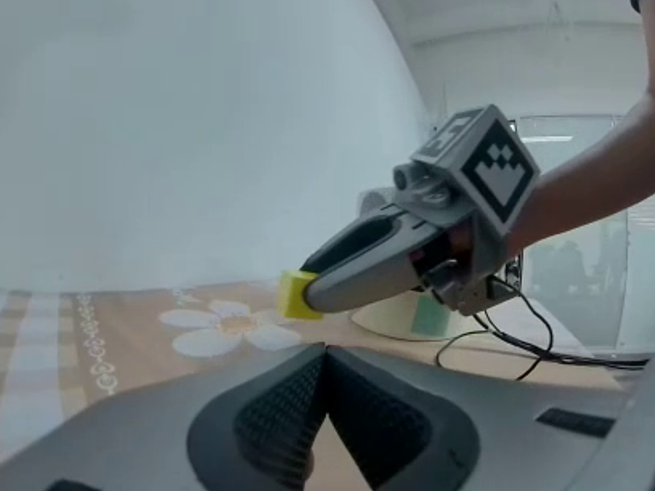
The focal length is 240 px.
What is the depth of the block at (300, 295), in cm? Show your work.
True span ~ 3.5 cm
Edges: (300, 271), (300, 320)
Span in the image = 320 - 271 = 49 px
Depth = focal length * true span / span in the image = 240 * 3.5 / 49 = 17.1 cm
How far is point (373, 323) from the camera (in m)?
0.29
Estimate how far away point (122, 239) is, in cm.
32.3
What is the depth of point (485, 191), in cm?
13.9
